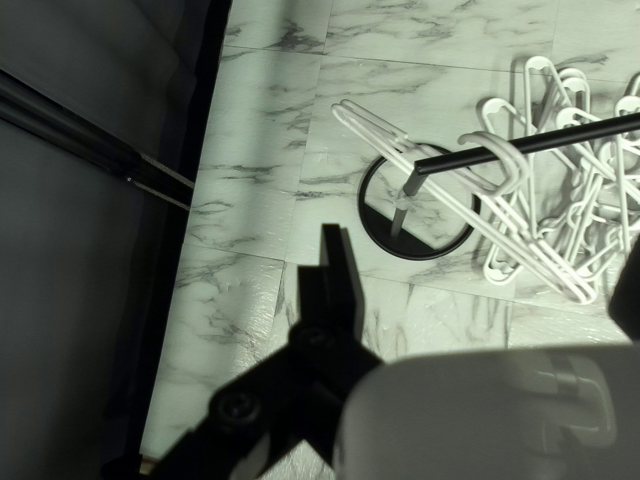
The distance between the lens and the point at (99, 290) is 706mm.
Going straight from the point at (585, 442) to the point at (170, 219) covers 858mm.
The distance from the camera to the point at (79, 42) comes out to 586mm.
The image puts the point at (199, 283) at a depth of 701mm.
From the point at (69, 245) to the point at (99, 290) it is 103mm.
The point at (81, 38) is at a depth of 587mm.
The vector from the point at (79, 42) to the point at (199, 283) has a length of 348mm.
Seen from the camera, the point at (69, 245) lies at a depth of 629mm.
